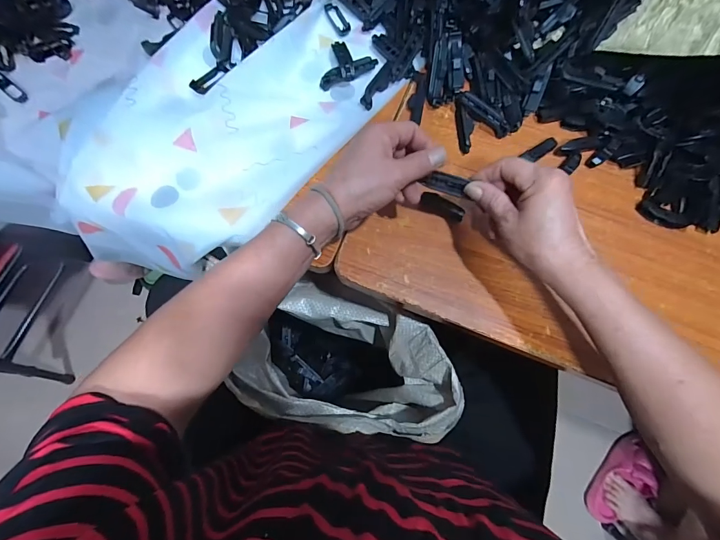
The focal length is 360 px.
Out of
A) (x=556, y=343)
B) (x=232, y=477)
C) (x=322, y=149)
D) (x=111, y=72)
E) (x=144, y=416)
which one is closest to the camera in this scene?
(x=144, y=416)

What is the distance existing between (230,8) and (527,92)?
380mm

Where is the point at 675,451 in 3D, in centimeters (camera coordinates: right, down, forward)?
(22.6, 12.9, 26.2)

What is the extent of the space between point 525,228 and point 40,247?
912 millimetres

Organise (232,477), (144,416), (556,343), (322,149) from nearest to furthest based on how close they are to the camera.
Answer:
(144,416)
(232,477)
(556,343)
(322,149)

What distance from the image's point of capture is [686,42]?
0.360 meters

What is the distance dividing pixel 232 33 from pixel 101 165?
22.7 centimetres

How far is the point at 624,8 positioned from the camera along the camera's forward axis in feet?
1.269

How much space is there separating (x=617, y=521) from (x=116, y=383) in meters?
1.086

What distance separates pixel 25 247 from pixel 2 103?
1.279ft

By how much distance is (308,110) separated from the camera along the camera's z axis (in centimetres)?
44.4

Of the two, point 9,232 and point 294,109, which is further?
point 9,232

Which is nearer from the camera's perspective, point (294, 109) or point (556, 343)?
point (556, 343)

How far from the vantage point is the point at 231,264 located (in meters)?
0.282

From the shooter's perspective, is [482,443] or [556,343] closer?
[556,343]

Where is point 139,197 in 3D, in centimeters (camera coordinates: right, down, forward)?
(-25.8, -8.5, 41.3)

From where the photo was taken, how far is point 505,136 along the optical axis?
44.5 cm

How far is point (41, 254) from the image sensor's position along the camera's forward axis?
738 mm

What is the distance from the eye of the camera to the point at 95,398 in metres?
0.233

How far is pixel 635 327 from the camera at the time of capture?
27.6cm

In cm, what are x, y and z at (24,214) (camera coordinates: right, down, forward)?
(-43.5, -7.2, 45.6)

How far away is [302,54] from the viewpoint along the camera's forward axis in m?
0.466
